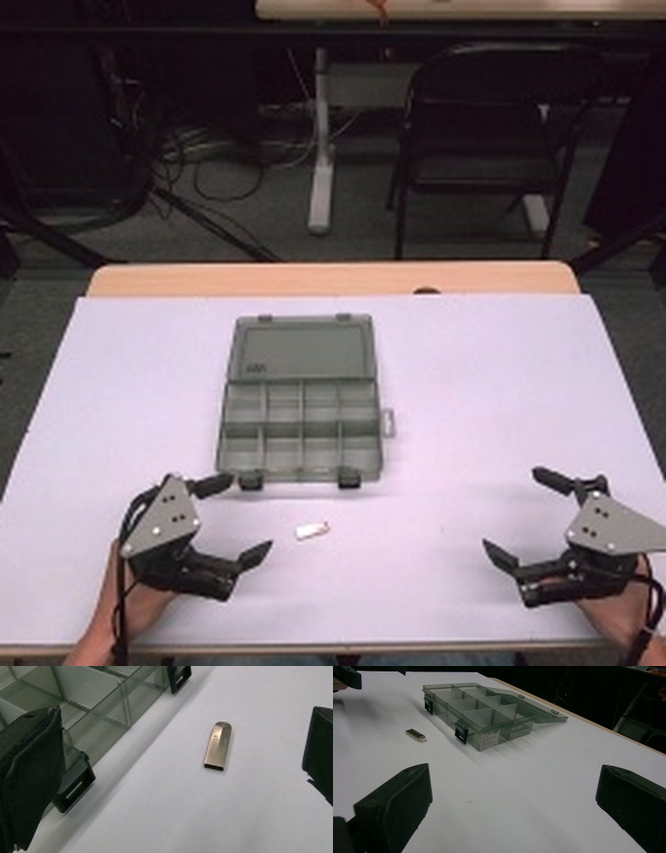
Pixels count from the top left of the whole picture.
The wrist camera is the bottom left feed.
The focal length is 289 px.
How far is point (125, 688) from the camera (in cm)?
17.9
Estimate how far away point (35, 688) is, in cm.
20.0
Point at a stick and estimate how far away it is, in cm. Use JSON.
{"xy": [215, 745], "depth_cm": 18.6}
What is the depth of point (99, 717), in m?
0.165
